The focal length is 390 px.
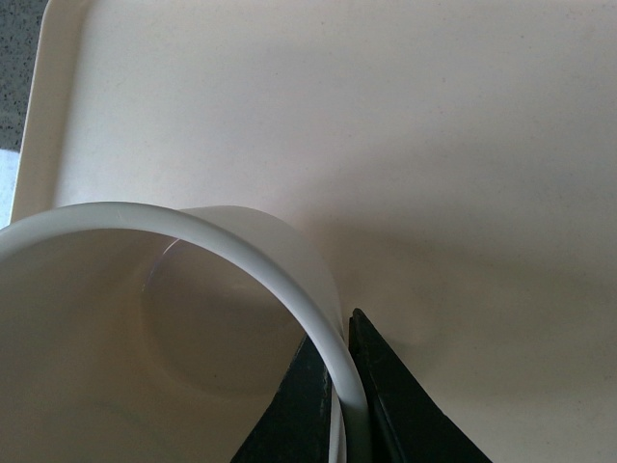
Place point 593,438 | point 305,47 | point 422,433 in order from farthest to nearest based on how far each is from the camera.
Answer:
point 305,47 → point 593,438 → point 422,433

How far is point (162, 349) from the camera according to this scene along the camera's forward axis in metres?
0.152

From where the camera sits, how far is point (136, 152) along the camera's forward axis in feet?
0.612

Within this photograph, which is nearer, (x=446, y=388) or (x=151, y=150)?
(x=446, y=388)

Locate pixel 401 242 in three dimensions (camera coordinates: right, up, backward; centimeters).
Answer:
(3.7, -0.3, -15.2)

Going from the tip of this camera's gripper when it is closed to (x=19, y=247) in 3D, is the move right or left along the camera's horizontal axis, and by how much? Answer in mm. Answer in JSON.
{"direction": "left", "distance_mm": 61}

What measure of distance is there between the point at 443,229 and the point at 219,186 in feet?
0.322

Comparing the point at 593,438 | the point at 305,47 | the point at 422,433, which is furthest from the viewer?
the point at 305,47

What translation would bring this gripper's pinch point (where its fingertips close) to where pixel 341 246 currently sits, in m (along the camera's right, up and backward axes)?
(0.006, 0.018, -0.058)

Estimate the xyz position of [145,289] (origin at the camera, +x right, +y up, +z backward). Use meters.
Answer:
(-0.066, -0.022, -0.155)

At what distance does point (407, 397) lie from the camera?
0.068 metres

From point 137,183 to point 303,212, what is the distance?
0.086m

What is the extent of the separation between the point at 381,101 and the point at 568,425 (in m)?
0.138

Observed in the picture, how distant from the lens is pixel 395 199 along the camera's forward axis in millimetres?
153

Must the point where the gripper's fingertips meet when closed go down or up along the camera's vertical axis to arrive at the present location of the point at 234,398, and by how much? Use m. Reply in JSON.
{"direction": "down", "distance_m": 0.042}

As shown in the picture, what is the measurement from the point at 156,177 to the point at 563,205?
172 mm

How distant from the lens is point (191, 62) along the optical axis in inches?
7.07

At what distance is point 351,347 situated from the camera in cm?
8.4

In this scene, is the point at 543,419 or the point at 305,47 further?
the point at 305,47

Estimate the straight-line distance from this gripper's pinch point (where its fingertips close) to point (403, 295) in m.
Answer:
0.059

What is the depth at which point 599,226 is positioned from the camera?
0.133m

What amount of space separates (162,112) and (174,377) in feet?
0.397

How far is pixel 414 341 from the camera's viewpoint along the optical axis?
14.9 cm

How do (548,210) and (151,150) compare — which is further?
(151,150)

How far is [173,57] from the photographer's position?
0.182 metres

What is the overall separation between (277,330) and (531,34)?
150 mm

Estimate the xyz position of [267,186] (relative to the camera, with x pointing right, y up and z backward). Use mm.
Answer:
(-18, 22, -168)
